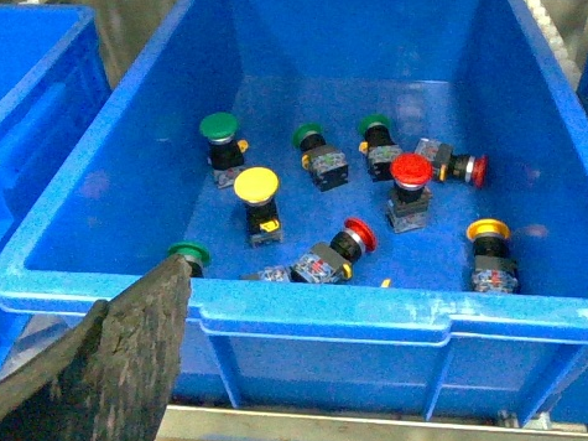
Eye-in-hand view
Operator: distance left right from fingers to the upright red button at (407, 188)?
Robot: 0.05 meters to the right
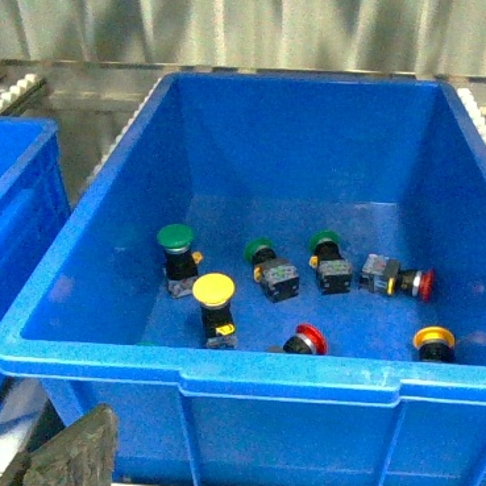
Operator: distance left right from fingers to the yellow button at (212, 290)?
Robot: 0.07 meters to the left
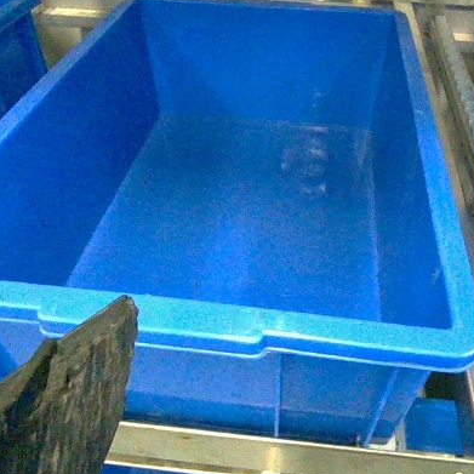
Operator: distance left right from fingers to the empty crate at (266, 335)?
Robot: 0.02 meters to the left
